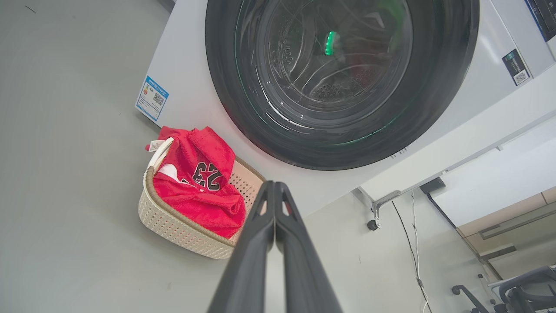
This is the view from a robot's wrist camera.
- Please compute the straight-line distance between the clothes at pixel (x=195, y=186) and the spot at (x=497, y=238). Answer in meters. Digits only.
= 4.917
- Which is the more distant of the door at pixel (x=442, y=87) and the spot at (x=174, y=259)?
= spot at (x=174, y=259)
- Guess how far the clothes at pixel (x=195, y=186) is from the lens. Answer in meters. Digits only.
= 0.524
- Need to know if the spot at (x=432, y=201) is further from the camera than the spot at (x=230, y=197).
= yes
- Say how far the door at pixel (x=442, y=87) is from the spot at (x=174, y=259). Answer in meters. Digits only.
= 0.629
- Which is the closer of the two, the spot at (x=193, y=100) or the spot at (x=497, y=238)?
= spot at (x=193, y=100)
